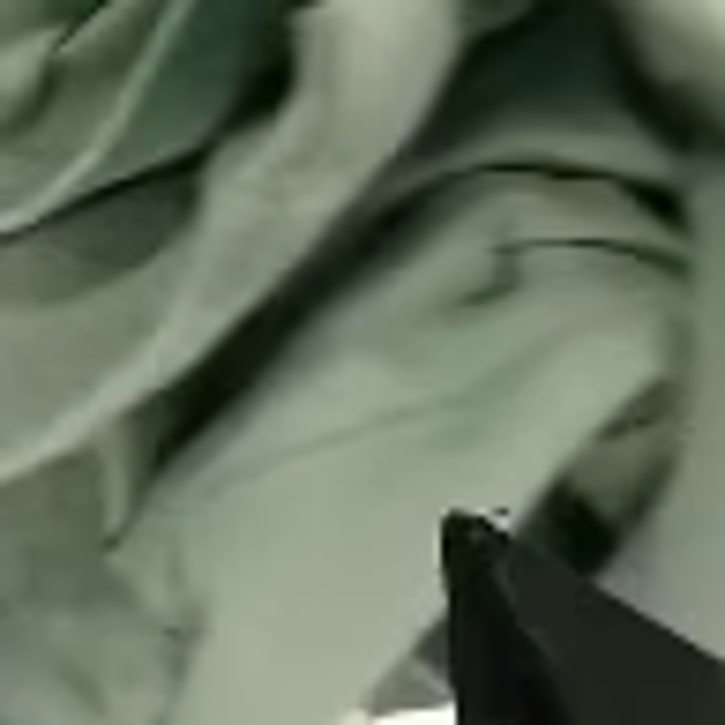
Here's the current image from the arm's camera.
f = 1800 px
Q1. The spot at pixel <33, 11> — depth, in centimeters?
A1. About 27.4 cm from the camera.

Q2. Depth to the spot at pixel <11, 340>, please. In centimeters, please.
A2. Depth: 28.1 cm.

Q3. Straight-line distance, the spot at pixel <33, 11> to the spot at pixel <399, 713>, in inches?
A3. They're about 5.9 in apart.

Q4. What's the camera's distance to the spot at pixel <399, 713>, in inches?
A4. Estimated at 13.4 in.

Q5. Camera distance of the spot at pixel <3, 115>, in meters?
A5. 0.274 m or so.

